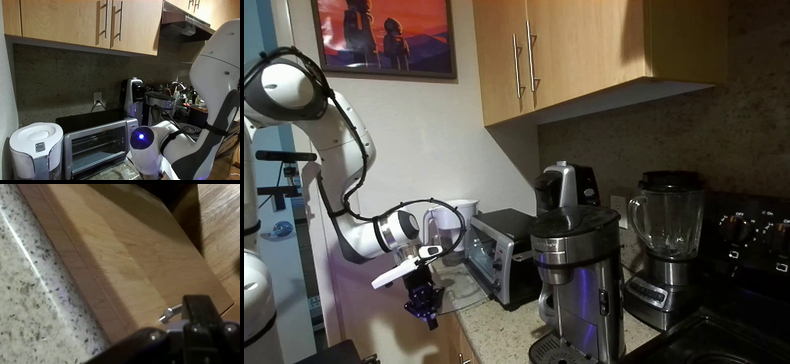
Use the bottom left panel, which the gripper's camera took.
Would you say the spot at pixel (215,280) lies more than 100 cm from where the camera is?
No.

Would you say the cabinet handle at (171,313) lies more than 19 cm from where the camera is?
Yes.

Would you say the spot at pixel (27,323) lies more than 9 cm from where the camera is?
Yes.

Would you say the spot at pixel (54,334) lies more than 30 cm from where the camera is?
No.

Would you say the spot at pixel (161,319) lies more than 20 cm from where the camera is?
Yes.

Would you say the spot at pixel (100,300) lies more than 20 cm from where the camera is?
Yes.

